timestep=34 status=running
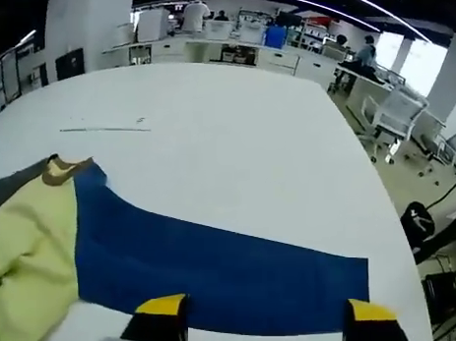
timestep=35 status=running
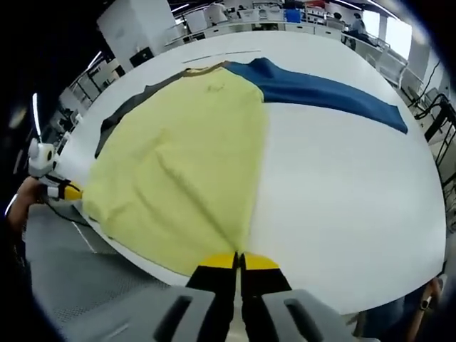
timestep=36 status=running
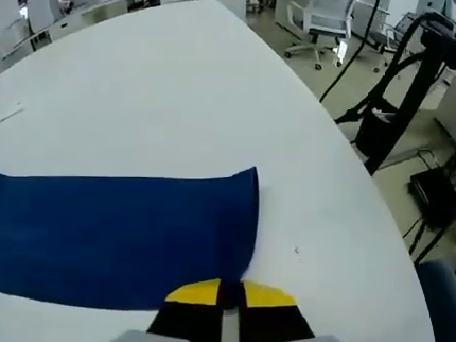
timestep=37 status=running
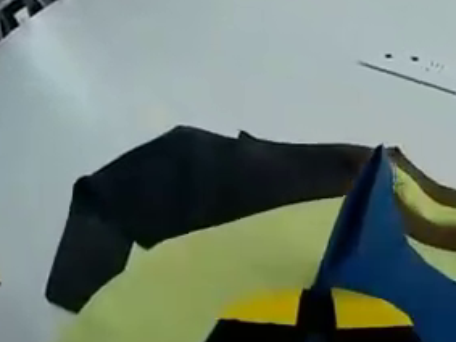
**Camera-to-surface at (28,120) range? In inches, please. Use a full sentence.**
The depth at the surface at (28,120) is 21.1 in.

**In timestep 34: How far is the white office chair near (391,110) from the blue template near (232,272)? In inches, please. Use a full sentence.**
The estimated distance from the blue template near (232,272) to the white office chair near (391,110) is 87.3 in.

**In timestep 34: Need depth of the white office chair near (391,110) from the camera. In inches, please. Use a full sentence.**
Seen from the camera, the white office chair near (391,110) lies at a depth of 60.5 in.

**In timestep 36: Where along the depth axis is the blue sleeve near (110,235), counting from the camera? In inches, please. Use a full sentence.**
The camera's distance to the blue sleeve near (110,235) comes out to 4.7 in.

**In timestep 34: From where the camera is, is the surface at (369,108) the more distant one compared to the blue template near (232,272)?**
yes

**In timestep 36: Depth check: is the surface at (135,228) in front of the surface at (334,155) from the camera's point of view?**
yes

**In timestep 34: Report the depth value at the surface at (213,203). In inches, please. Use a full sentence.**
The distance from the camera to the surface at (213,203) is 9.8 in.

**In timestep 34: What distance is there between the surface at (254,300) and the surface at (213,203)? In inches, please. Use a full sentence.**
The Euclidean distance from the surface at (254,300) to the surface at (213,203) measures 4.9 in.

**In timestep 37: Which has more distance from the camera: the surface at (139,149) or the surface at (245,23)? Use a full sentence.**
Of the pair the surface at (245,23) and the surface at (139,149), the one farther out is the surface at (245,23).

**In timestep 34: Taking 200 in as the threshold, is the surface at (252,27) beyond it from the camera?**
no

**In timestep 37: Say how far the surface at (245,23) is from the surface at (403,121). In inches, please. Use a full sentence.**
The direct distance between the surface at (245,23) and the surface at (403,121) works out to 13.4 in.

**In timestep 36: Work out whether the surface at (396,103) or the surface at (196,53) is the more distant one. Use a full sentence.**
For the surface at (396,103) versus the surface at (196,53), the deeper object is the surface at (396,103).

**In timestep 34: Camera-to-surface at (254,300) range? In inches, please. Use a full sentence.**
The distance from the camera to the surface at (254,300) is 6.2 in.

